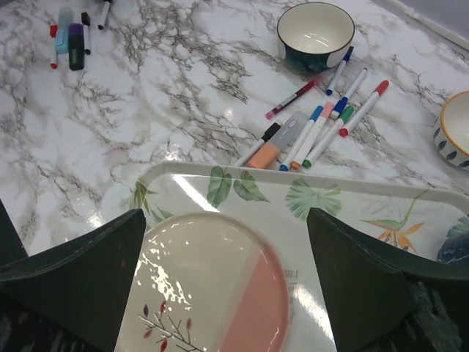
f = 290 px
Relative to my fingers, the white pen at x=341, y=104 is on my right.
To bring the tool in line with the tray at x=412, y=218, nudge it right.
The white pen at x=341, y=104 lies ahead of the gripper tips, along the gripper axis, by 27.9cm.
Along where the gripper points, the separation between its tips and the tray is 10.9cm.
